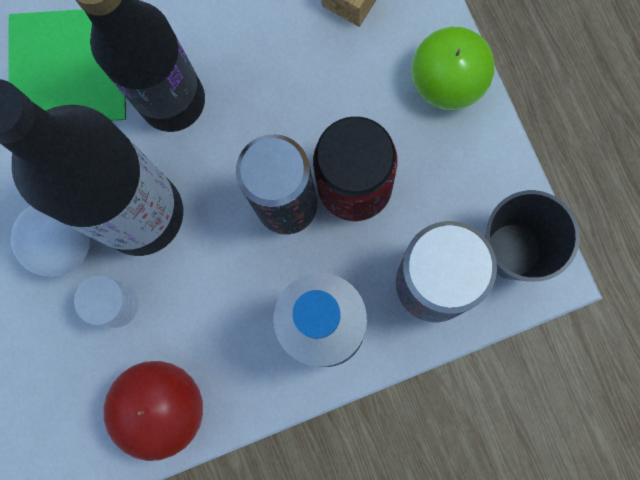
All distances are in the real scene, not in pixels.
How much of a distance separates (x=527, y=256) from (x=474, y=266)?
0.14 metres

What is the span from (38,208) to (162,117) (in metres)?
0.18

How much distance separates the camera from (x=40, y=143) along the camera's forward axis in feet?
1.55

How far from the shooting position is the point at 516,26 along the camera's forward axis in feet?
5.33

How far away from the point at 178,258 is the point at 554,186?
1019 millimetres

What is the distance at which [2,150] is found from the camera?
29.51 inches

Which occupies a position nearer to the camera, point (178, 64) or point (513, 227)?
point (178, 64)

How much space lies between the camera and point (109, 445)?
27.83 inches

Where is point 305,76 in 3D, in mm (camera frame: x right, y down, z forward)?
(-13, -145, 748)

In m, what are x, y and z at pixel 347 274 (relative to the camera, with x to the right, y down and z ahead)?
(0.023, 0.029, 0.720)

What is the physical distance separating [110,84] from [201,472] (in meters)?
0.95

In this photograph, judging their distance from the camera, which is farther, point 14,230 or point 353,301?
point 14,230

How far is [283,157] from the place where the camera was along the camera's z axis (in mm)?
600

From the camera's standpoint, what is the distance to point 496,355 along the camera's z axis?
1.53 meters

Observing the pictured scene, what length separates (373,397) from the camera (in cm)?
152.9

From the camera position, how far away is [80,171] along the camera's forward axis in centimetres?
51.7

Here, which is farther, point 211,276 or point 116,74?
point 211,276

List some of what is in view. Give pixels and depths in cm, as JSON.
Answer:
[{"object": "can", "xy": [278, 183], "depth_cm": 59.7}]
